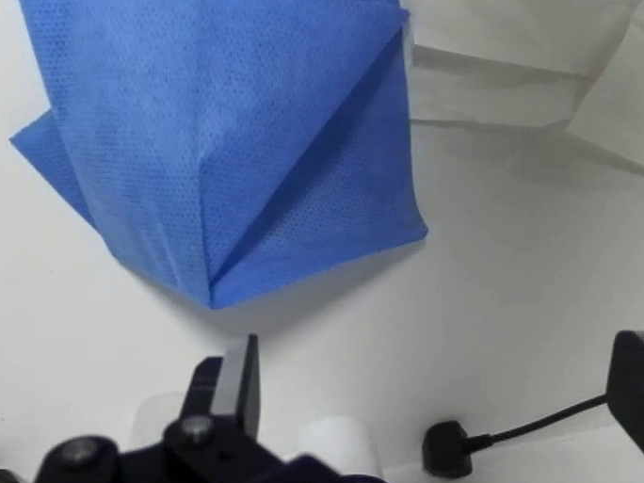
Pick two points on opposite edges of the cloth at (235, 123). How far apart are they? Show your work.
True size ≈ 24.9 cm
Opposite edges: (34, 123), (408, 123)
Size in pixels = 408 − 34 = 374 px
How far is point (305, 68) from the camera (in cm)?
37.2
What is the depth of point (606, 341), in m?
0.59
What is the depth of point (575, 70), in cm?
44.2
